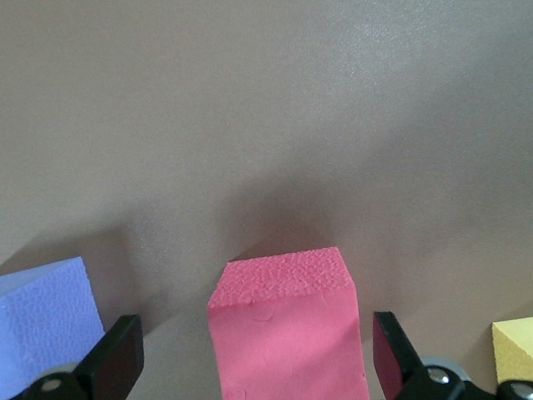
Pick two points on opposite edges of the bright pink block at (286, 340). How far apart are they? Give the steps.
True span: about 5.7 cm
Edges: (215, 349), (359, 331)
Span in pixels = sqrt((359 - 215)^2 + (349 - 331)^2) = 145 px
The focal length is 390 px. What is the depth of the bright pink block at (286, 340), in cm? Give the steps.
Depth = focal length * true span / span in pixels = 390 * 5.7 / 145 = 15.3 cm
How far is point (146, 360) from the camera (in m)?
0.216
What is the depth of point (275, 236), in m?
0.208
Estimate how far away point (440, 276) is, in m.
0.208
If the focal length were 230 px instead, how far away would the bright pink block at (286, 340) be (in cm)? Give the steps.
Depth = focal length * true span / span in pixels = 230 * 5.7 / 145 = 9.0 cm
